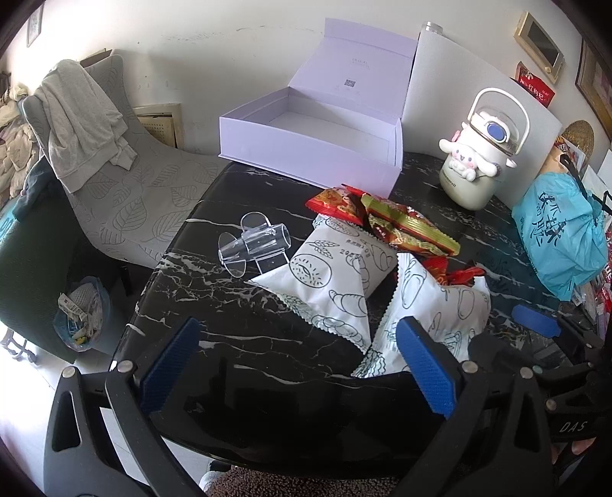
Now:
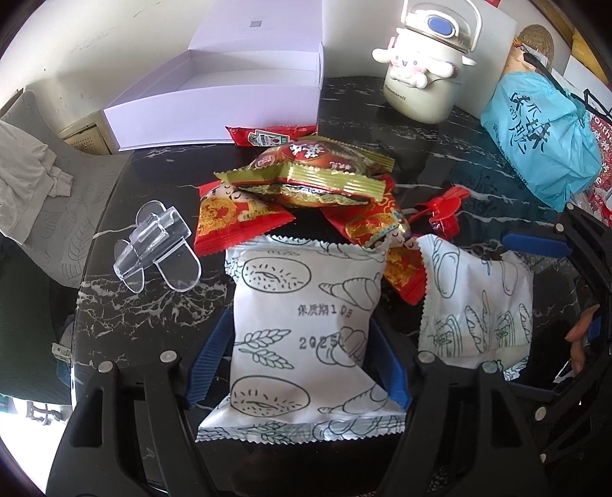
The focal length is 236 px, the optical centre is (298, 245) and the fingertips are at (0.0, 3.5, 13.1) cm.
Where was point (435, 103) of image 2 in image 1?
[477, 194]
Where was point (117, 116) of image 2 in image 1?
[229, 128]
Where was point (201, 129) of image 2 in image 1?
[302, 169]
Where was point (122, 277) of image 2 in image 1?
[223, 261]
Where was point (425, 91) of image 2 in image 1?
[472, 183]
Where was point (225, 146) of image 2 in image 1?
[315, 188]
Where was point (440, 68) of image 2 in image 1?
[487, 167]
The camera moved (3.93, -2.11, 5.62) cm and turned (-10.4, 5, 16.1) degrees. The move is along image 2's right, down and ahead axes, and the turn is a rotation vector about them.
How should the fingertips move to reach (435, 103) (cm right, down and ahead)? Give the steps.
Match in image 1: (477, 194)
Lens distortion: too large to triangulate
Estimated depth ~ 20.4 cm
Right of the camera ~ 16.0 cm
Down from the camera ~ -16.6 cm
Offset = (right, down, depth) - fingertips = (16.0, -16.6, 20.4) - (0.0, 3.5, 13.1) = (16.0, -20.1, 7.3) cm
Between the fingers? no
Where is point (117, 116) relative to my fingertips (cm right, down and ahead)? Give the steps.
Match in image 1: (229, 128)
Lens distortion: too large to triangulate
Estimated depth ~ 15.7 cm
Right of the camera ~ -18.4 cm
Down from the camera ~ -13.0 cm
Offset = (right, down, depth) - fingertips = (-18.4, -13.0, 15.7) - (0.0, 3.5, 13.1) = (-18.4, -16.5, 2.6) cm
Between the fingers? no
